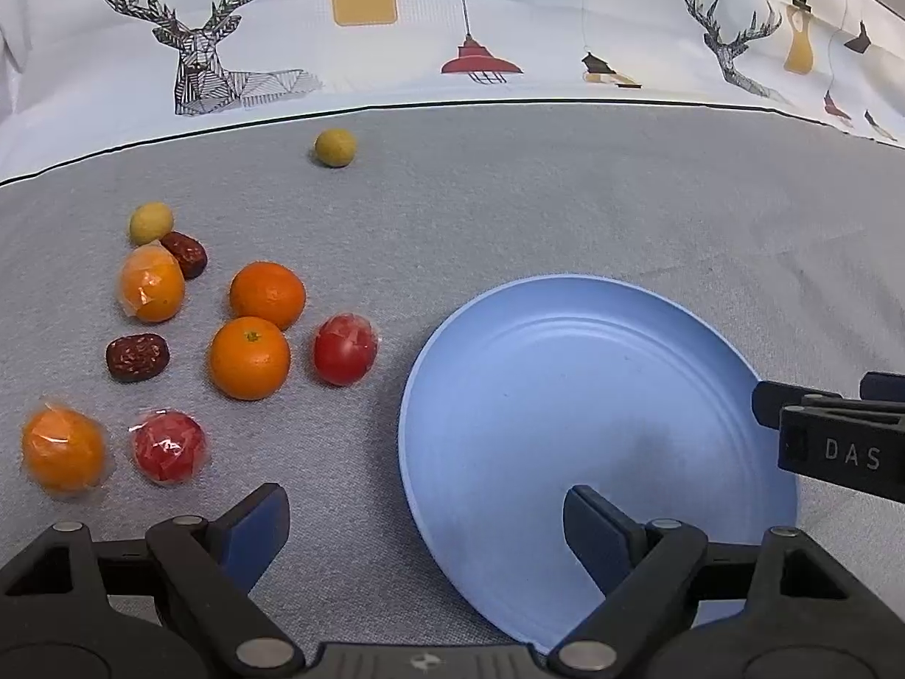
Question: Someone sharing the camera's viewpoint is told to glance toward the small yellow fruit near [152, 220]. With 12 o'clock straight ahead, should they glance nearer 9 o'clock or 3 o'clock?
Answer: 9 o'clock

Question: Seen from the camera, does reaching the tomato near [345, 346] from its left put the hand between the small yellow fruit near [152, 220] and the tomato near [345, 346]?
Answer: yes

